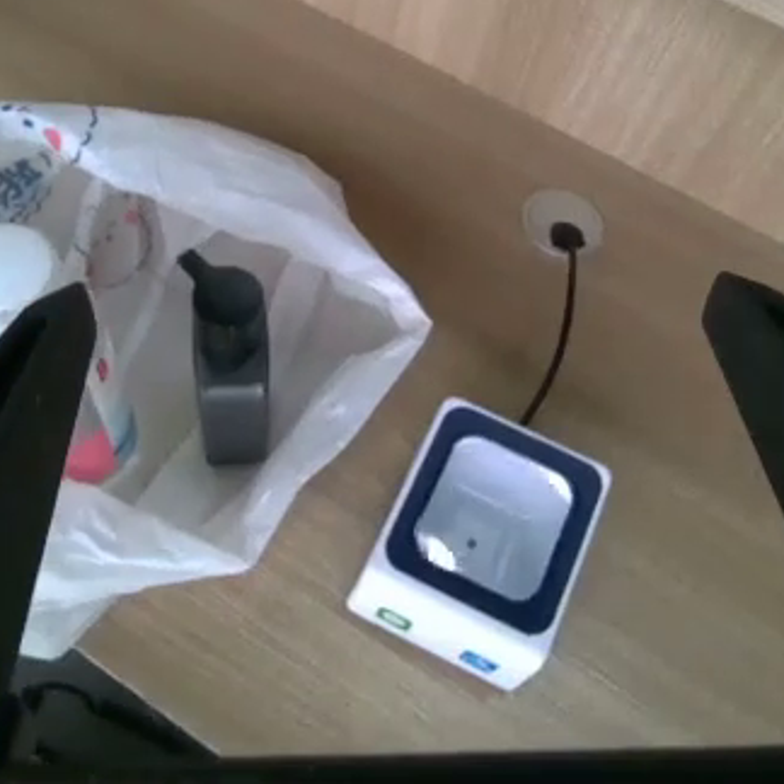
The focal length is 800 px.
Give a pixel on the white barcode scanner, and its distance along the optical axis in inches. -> (482, 543), 14.6 inches
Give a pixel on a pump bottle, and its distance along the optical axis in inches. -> (226, 373), 14.2 inches
